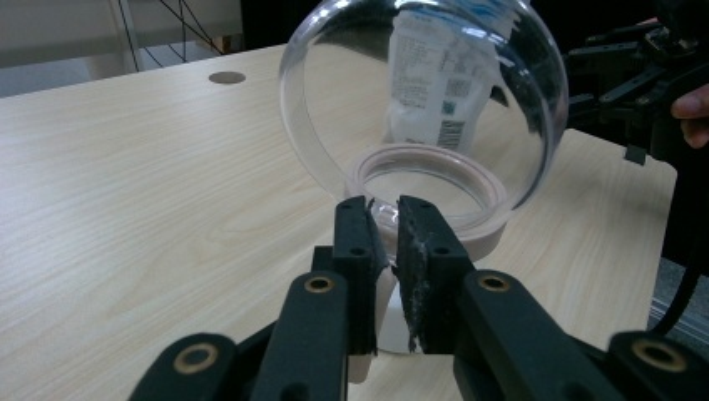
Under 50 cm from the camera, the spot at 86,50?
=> No.
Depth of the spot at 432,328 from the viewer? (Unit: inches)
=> 3.2 in.
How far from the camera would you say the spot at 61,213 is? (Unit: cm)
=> 26.3 cm.
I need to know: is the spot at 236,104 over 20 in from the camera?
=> No.
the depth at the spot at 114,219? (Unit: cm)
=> 26.3 cm.
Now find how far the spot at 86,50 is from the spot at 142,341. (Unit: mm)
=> 1554 mm.
